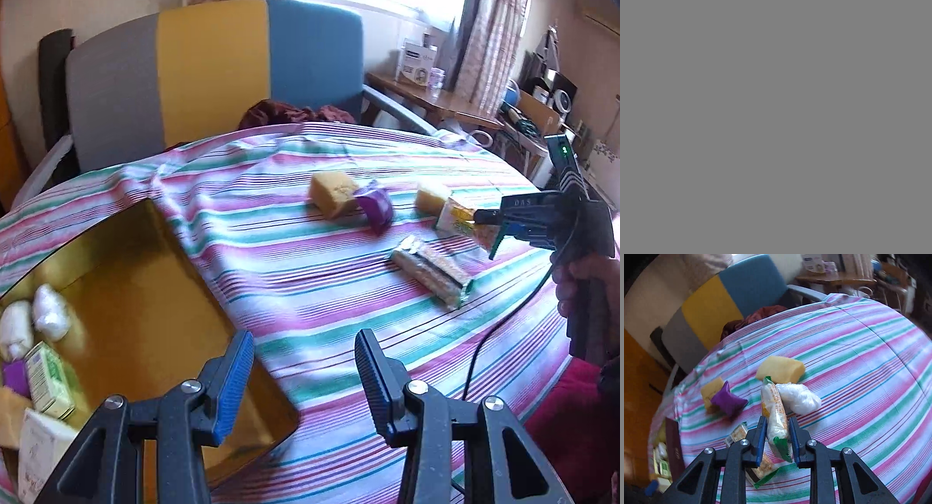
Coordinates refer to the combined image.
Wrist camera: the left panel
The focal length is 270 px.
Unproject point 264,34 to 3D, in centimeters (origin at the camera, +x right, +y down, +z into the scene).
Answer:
(-14.6, -73.5, 68.1)

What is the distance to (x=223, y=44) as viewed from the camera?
0.657m

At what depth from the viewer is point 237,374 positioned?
3.50 inches

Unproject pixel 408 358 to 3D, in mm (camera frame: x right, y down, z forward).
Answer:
(91, 97, 224)

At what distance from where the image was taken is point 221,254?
0.265 m

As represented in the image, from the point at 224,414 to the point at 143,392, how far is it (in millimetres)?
175

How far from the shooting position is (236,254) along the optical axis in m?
0.273

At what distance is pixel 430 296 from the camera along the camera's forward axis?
0.911 ft

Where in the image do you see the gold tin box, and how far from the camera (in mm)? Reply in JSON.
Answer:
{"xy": [142, 301], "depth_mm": 236}

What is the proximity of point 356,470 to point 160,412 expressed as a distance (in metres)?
0.170

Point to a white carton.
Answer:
(41, 444)

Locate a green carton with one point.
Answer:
(50, 371)

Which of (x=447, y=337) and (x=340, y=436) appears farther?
(x=447, y=337)

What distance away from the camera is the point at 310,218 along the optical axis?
341 millimetres

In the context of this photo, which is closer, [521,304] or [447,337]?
[447,337]

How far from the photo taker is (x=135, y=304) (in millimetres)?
232

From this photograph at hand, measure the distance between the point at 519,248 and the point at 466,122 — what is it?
836mm

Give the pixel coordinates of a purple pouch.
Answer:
(15, 374)

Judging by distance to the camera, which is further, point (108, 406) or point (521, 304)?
point (521, 304)

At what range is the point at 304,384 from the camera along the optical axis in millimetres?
197

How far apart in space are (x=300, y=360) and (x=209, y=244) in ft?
0.511
